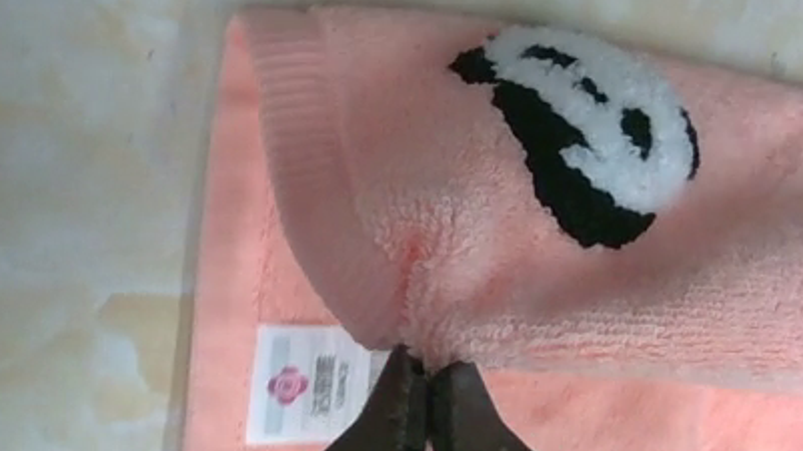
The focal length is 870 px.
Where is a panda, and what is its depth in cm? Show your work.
Pixel: (585, 101)
Edge pixels: (526, 26), (654, 216)
Span in pixels = sqrt((654 - 526)^2 + (216 - 26)^2) = 229 px
True span ≈ 5.0 cm
Depth = focal length * true span / span in pixels = 870 * 5.0 / 229 = 19.0 cm
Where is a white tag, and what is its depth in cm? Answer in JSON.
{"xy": [315, 369], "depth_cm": 21.1}
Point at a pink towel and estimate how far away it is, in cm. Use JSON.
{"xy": [651, 225], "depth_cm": 18.2}
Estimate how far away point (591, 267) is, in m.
0.17
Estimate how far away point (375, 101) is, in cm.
16.6
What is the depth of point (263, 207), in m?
0.20
